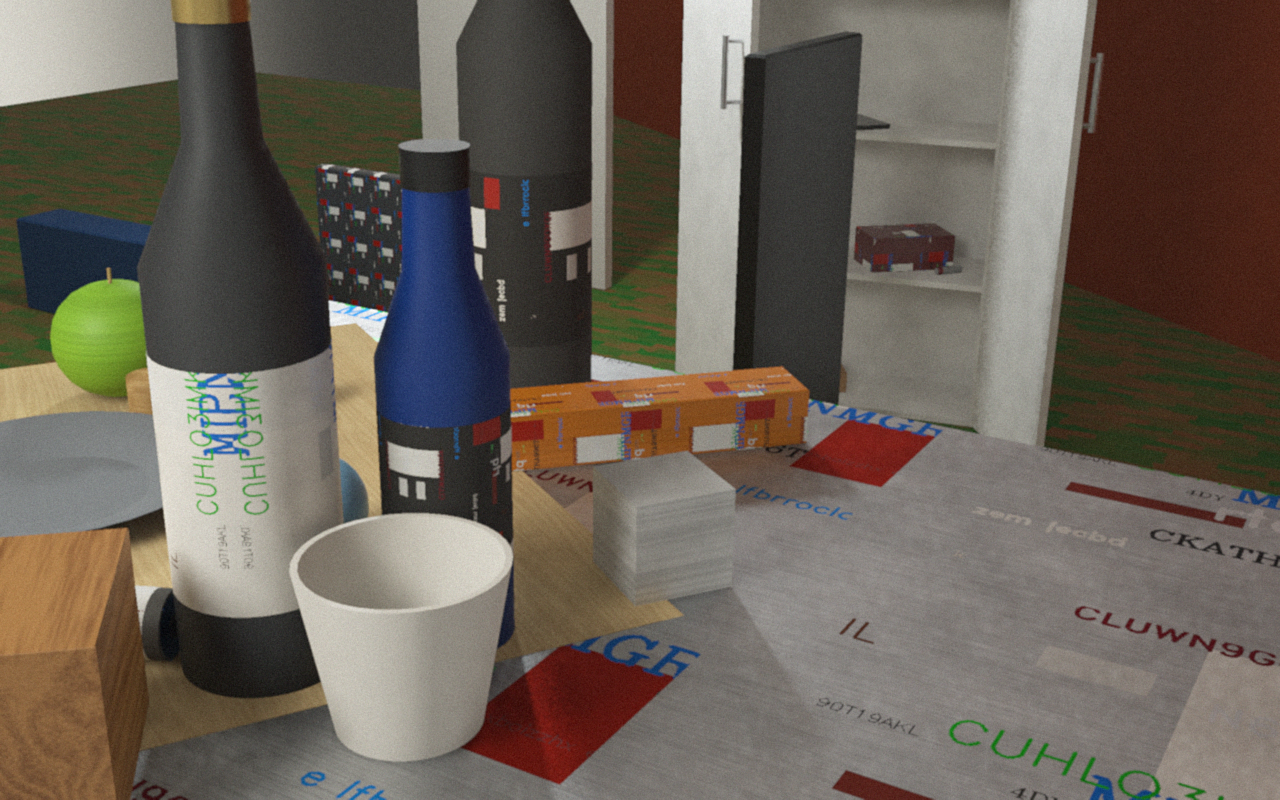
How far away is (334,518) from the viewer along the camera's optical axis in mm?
636

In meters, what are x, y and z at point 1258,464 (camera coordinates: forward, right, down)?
(2.494, 1.060, 0.111)

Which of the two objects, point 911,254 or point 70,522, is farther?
point 911,254

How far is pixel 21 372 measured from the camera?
3.361 feet

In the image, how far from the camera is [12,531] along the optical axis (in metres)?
0.777

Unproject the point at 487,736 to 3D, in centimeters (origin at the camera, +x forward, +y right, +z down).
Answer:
(61.0, -6.4, 14.1)

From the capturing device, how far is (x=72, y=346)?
941 mm

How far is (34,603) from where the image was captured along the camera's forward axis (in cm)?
54.0

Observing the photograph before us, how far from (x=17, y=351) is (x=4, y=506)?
235.0cm

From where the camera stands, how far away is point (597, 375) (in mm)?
1036

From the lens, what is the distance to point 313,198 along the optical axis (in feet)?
14.135

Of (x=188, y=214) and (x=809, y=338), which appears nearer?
(x=188, y=214)

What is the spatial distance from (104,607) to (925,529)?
0.445m

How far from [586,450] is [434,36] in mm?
2774

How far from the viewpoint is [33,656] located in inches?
19.99

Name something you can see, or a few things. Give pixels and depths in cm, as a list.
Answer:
- cup (404, 655): 56.4 cm
- box (656, 417): 88.4 cm

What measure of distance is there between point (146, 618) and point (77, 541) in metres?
0.070

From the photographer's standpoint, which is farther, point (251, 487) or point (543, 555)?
point (543, 555)
